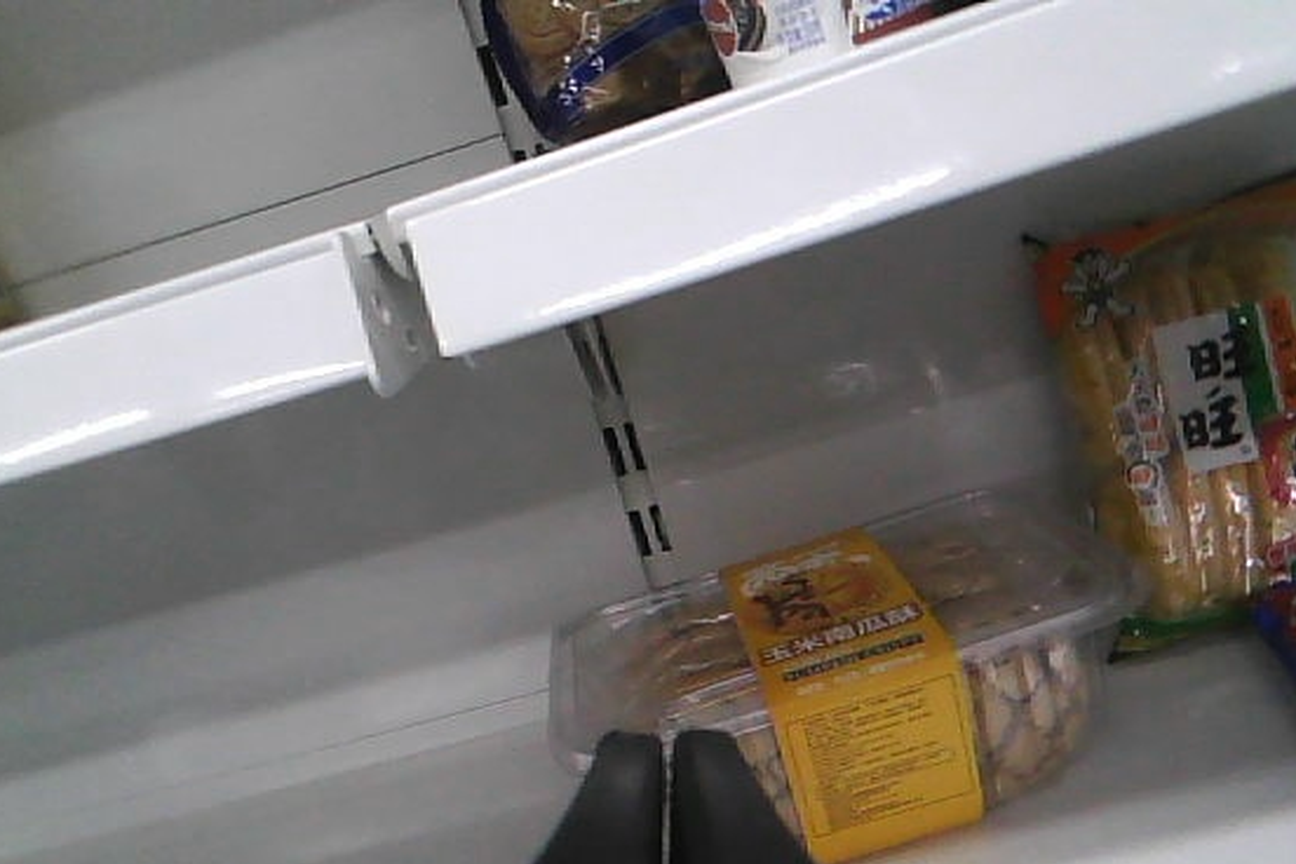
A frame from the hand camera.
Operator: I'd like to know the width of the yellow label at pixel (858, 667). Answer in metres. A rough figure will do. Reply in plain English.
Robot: Close to 0.07 metres.
